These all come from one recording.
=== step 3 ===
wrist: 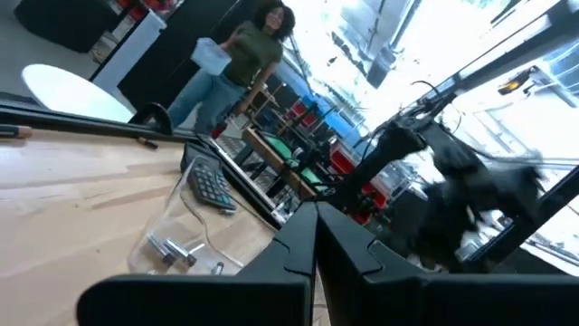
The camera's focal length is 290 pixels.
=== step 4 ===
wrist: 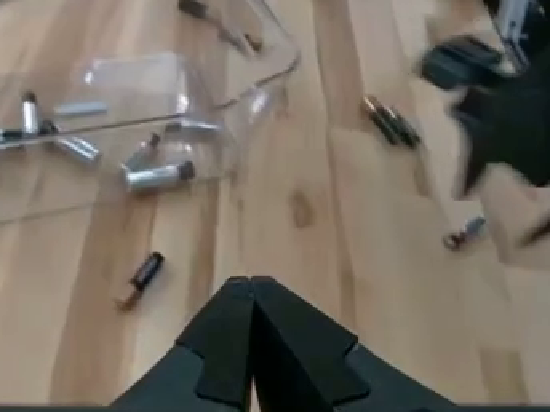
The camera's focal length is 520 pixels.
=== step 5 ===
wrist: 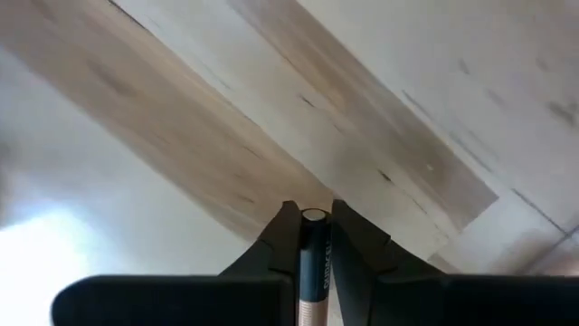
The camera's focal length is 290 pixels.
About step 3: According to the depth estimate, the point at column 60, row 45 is 300.2 cm from the camera.
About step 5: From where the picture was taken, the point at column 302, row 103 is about 11.1 cm away.
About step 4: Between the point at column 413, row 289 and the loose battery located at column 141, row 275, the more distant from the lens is the point at column 413, row 289.
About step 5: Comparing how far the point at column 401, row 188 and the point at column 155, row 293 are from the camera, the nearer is the point at column 155, row 293.
